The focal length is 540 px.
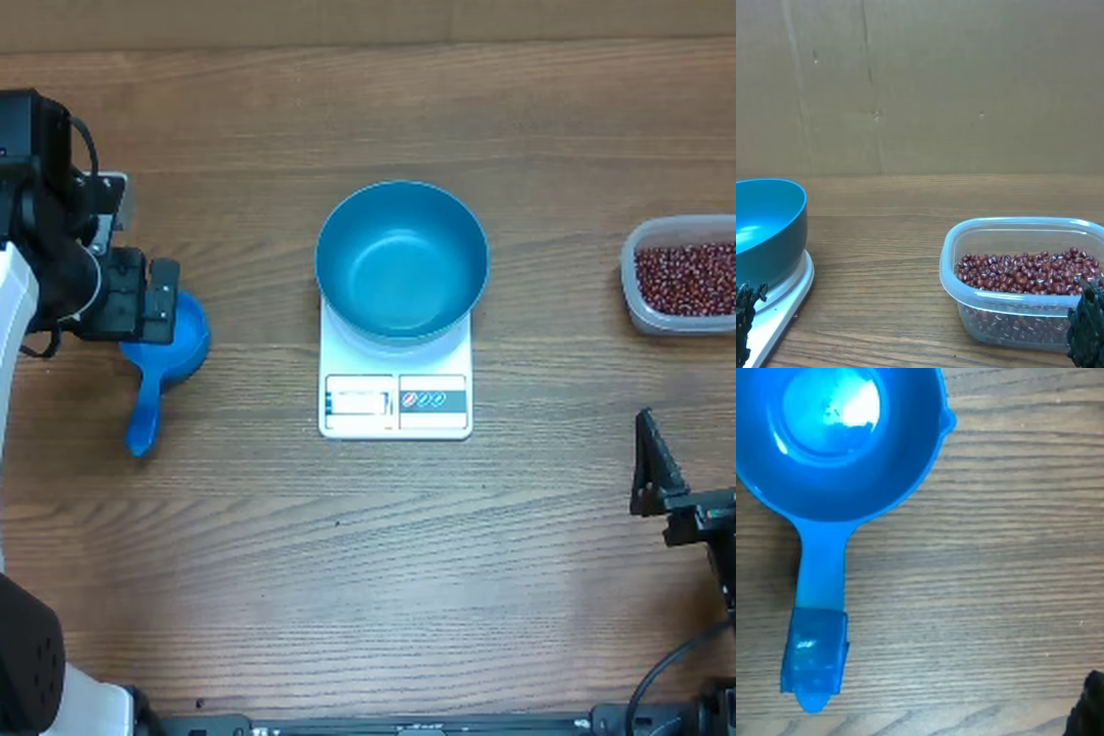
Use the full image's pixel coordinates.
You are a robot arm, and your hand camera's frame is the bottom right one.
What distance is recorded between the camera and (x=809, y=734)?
293 mm

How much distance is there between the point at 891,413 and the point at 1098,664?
0.176 m

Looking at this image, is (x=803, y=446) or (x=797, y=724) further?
(x=797, y=724)

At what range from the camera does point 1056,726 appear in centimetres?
31.9

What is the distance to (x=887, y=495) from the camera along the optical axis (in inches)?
8.65

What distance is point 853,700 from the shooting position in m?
0.291

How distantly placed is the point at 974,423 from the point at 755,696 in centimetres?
18.0

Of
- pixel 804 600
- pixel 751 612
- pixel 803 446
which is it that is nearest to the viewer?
pixel 804 600

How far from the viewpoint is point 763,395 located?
0.226 meters

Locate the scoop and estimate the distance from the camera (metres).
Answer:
(829, 398), 0.238 metres

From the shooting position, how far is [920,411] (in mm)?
221

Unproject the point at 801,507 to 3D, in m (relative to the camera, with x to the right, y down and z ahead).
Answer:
(-0.049, -0.018, 0.214)

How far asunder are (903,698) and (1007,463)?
0.135 meters

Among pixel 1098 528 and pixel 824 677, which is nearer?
pixel 824 677

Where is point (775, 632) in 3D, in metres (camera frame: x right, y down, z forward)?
(-0.075, 0.042, 0.271)

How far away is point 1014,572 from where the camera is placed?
0.935 ft

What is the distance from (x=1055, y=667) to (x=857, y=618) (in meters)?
0.111

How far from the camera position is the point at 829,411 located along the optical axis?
24.0 centimetres
